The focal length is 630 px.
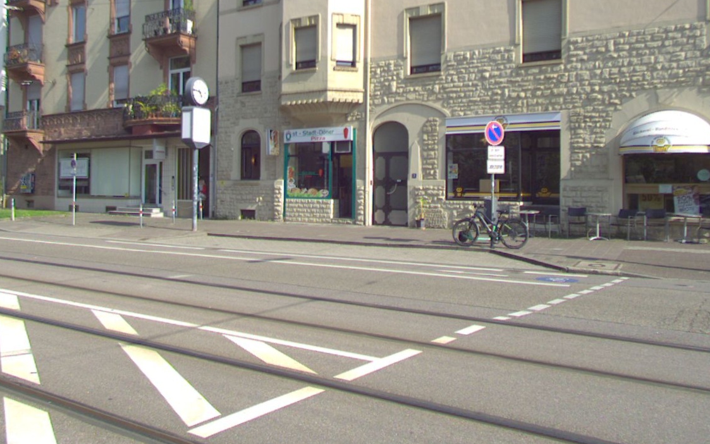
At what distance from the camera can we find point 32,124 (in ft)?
116

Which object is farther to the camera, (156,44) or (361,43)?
(156,44)

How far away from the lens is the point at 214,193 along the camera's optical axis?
2608cm

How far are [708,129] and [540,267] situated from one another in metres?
6.69

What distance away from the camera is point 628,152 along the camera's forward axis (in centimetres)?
1746

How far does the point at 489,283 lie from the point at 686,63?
407 inches

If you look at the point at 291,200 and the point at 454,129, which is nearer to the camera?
the point at 454,129

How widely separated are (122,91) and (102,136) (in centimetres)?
248

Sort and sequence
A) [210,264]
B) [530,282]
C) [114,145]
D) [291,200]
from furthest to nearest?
[114,145] → [291,200] → [210,264] → [530,282]

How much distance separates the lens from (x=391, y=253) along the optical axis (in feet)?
54.8

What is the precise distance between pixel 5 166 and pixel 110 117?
9.61m

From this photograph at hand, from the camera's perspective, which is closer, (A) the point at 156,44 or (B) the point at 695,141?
(B) the point at 695,141

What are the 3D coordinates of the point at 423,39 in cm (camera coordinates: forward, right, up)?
(2137, 231, 605)

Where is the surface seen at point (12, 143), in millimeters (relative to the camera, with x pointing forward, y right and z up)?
(33226, -18957, 4192)

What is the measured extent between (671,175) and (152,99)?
20.1 metres

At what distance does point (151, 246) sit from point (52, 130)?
705 inches

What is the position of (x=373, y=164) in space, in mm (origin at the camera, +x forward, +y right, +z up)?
(22619, 643, 2014)

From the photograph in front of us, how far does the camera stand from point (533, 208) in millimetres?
19542

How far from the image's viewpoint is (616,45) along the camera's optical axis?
18.3m

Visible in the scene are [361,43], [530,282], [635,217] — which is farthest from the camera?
[361,43]

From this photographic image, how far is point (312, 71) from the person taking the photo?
72.5 feet

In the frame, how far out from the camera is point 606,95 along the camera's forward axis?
60.4 ft

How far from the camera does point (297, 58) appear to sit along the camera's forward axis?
2260 cm
